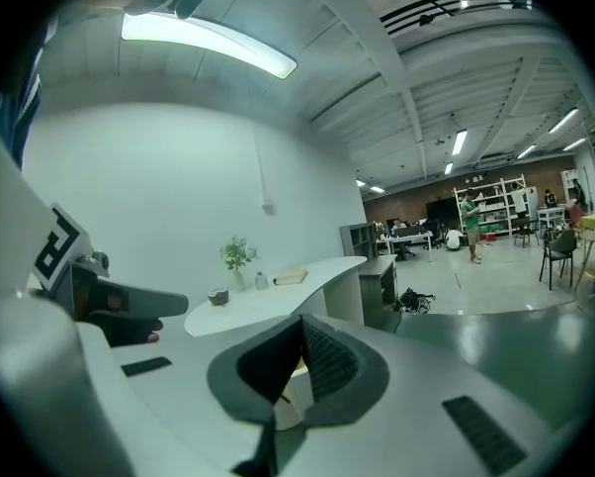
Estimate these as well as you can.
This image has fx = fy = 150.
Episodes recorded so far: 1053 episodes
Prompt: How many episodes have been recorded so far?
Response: 1053 episodes

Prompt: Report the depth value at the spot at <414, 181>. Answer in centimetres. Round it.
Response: 417

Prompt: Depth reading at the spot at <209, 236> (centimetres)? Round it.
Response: 85

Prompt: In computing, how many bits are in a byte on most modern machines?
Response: Eight bits

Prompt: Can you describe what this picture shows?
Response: A dark gripper is in the foreground, with a curved white table holding a plant in a vase behind it, and a big room with desks, shelves and a few people in the background.

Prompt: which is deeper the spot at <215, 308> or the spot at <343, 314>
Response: spot at <343, 314>

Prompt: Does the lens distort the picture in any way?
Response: Yes, it's a wide fisheye view that bends straight lines and darkens the corners.

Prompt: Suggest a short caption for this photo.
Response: Gripper's view of a large open workspace

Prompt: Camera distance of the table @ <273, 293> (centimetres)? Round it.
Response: 69

